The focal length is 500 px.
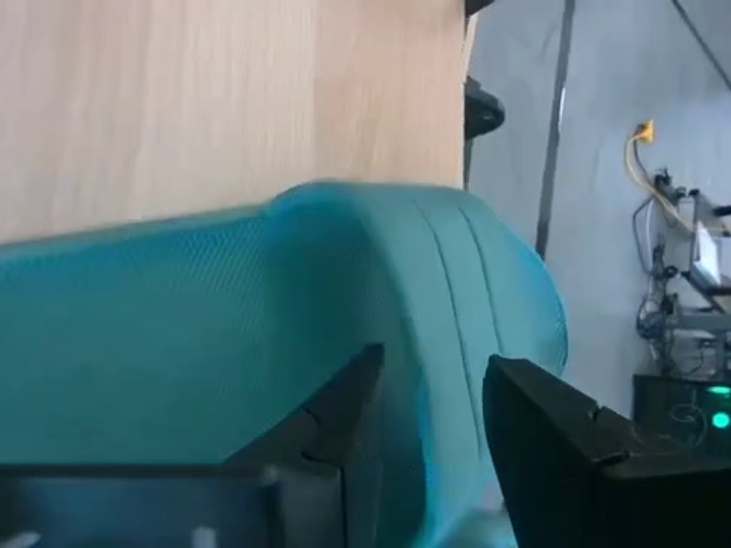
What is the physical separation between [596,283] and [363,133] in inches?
91.52

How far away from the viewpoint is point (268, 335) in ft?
0.43

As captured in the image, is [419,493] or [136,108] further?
[136,108]

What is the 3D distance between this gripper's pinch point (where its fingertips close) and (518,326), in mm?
56

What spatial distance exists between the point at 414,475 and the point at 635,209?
9.245ft

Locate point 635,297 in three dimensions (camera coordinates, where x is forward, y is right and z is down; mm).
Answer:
(2480, 1399, 122)

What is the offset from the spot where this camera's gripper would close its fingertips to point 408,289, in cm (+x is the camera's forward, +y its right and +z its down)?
(0.8, -0.5, -1.5)

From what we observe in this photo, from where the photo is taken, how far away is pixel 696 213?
2.76 meters

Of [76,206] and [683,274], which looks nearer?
[76,206]

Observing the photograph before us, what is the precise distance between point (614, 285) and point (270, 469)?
2619mm

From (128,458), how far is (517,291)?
119 mm

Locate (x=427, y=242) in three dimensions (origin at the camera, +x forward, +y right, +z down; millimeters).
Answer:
(130, 16, -8)

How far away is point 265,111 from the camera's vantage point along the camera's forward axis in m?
0.17

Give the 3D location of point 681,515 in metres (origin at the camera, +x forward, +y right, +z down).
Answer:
(0.042, 0.028, 0.022)

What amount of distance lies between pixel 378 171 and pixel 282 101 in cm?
4.7

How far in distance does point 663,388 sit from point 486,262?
2691 mm

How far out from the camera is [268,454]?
0.196 ft

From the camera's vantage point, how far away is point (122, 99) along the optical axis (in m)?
0.14

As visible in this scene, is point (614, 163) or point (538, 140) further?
point (614, 163)

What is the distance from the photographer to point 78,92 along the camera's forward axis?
0.445 feet

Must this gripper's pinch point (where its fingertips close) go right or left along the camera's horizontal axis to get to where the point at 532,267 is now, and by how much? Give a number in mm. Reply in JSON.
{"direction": "right", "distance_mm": 44}

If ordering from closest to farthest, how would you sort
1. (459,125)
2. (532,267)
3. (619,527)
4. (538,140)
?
(619,527) < (532,267) < (459,125) < (538,140)

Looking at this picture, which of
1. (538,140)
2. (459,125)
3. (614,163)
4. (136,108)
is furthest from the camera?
(614,163)

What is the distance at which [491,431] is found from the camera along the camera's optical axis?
0.09m

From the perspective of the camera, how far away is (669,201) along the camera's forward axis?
2694 millimetres

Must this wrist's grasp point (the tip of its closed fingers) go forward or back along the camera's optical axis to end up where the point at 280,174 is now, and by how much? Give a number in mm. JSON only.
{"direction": "forward", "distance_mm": 66}

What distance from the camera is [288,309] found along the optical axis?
0.433ft
